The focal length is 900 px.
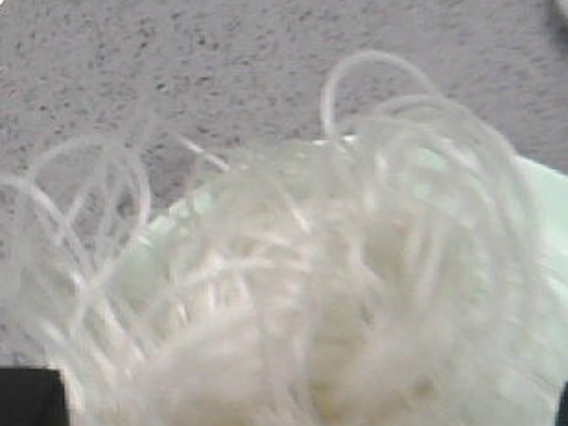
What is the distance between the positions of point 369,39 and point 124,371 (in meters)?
0.14

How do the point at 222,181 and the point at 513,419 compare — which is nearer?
the point at 513,419

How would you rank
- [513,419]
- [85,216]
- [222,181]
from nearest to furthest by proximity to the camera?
1. [513,419]
2. [222,181]
3. [85,216]

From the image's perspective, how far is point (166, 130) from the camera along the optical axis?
0.30 m

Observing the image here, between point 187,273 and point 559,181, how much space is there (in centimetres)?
10.8

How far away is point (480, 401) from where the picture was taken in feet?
0.76

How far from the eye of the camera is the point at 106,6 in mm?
332

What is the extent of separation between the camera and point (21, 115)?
313 millimetres

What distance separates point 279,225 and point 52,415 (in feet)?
0.53

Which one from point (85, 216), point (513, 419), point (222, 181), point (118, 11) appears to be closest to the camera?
point (513, 419)

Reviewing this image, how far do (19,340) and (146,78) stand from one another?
0.10m

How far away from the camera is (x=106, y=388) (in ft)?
0.81

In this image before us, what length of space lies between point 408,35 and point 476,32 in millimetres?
23

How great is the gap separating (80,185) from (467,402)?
14.2 cm

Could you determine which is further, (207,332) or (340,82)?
(340,82)

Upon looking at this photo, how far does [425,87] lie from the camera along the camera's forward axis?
29.4 centimetres

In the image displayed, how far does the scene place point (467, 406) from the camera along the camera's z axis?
0.758 ft

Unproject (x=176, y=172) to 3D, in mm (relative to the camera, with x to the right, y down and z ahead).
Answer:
(-34, -13, 290)

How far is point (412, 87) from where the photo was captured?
0.968 feet

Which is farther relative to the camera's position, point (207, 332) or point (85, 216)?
point (85, 216)

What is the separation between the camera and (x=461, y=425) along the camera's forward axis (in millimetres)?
229

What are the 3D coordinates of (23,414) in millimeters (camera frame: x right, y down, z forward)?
(-28, 22, 98)

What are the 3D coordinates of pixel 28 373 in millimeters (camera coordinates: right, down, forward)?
(-30, 19, 106)
